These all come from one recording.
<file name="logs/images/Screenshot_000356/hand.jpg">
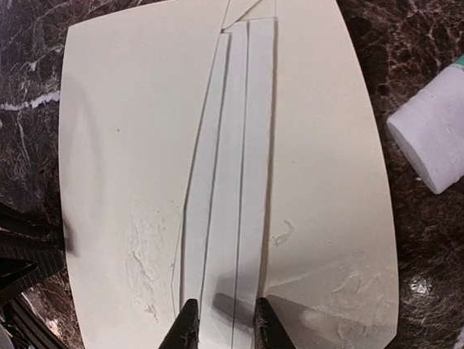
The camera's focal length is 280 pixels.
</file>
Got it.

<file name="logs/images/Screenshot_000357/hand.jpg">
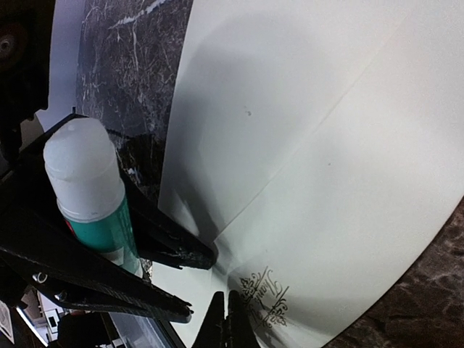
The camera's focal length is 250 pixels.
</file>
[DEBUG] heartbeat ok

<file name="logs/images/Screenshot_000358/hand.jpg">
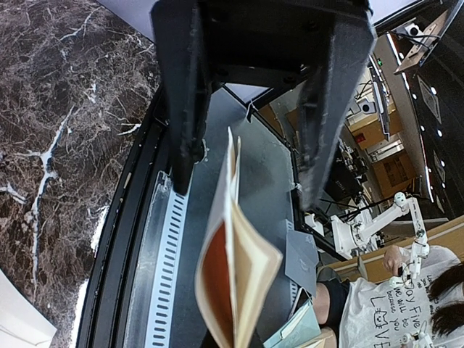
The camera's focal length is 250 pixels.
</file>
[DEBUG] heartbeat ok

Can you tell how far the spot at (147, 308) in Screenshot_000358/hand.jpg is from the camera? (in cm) about 28.7 cm
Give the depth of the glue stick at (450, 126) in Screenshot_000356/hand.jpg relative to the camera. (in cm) about 4.7 cm
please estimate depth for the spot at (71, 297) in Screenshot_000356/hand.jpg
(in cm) about 15.5 cm
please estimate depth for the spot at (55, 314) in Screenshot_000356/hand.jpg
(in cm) about 17.3 cm
